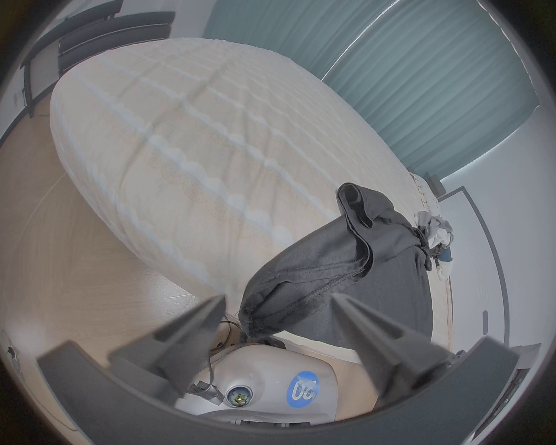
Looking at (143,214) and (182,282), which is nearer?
(143,214)

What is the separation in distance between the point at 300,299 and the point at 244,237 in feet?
0.25

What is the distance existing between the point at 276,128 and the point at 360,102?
156.9 cm

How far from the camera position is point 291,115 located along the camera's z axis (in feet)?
0.91

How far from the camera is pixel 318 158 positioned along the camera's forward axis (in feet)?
0.82

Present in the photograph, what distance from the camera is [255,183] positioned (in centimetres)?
16.0

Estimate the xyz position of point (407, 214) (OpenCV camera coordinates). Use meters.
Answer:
(0.480, -0.028, 0.450)

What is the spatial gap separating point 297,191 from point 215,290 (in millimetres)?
143

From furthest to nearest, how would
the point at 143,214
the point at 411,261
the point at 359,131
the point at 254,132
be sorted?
1. the point at 359,131
2. the point at 411,261
3. the point at 254,132
4. the point at 143,214

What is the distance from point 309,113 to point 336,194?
0.843 ft

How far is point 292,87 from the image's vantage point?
15.00 inches

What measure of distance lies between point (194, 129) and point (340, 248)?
0.23 m

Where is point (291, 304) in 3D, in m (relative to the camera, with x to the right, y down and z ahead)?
(0.013, 0.073, 0.124)

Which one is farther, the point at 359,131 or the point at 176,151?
the point at 359,131

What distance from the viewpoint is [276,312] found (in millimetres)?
117

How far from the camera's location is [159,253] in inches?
4.20

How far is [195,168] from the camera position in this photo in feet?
0.43

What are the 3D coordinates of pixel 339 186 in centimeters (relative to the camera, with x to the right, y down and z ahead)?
(10.7, -6.2, 24.3)

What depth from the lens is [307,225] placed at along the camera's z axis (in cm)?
17.5

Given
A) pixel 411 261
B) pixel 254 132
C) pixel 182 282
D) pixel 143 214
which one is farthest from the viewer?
pixel 411 261

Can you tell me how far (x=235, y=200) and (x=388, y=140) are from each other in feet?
6.02

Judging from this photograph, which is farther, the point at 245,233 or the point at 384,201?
the point at 384,201

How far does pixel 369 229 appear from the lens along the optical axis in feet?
0.77
